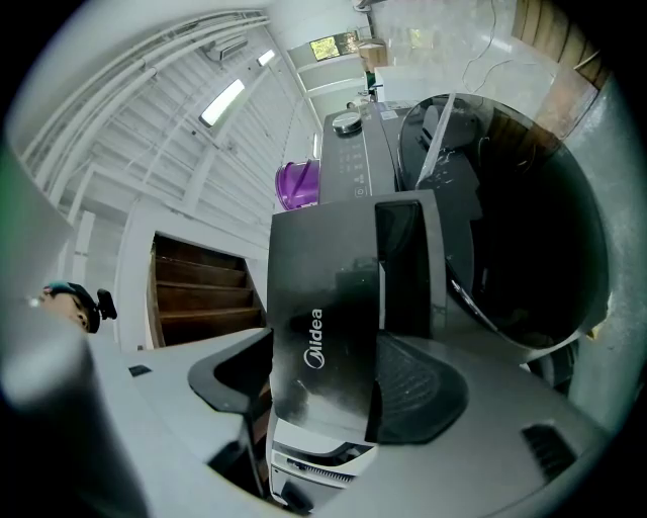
Of the spot at (x=252, y=254) and the spot at (x=271, y=152), is the latter farther from the camera?
yep
What's the depth of the spot at (x=315, y=186) in this frame, in m? Number only.
0.39
Looking at this photo, what's the depth of the spot at (x=198, y=219), in m? Number only.
1.29
Which is closer to the camera if you compare the spot at (x=273, y=182) and the spot at (x=355, y=146)?
spot at (x=355, y=146)
What's the depth of the spot at (x=219, y=193) in this frame, in m? Number only.
1.75
How far is the spot at (x=273, y=182) from the spot at (x=315, y=186), in m? Number only.
2.99
